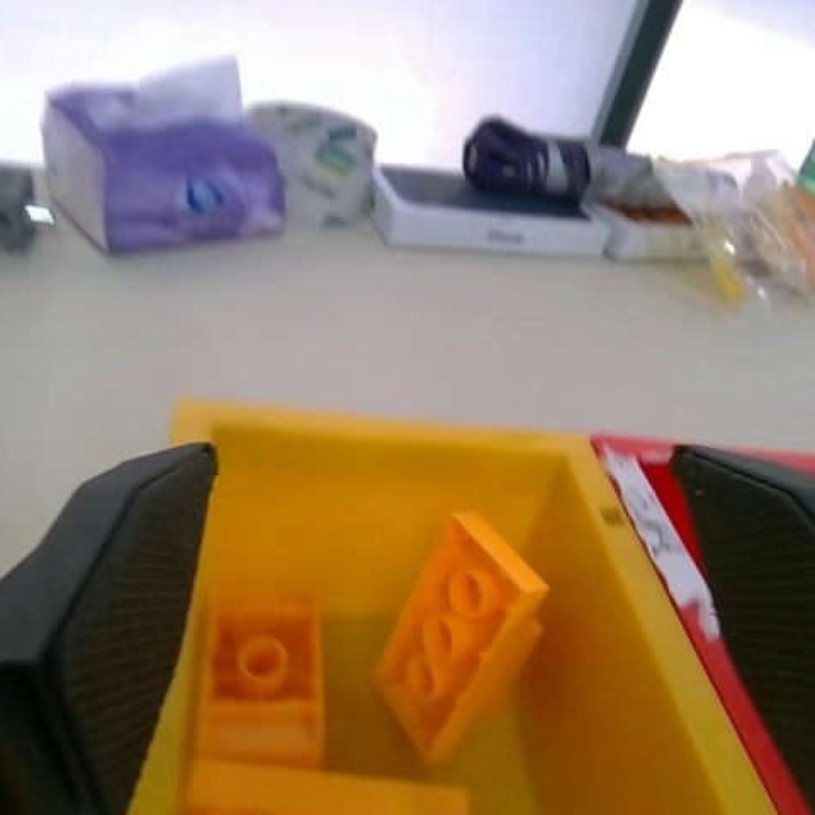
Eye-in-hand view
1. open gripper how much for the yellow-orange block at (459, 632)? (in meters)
About 0.034 m
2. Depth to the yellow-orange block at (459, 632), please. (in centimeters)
About 17.1 cm
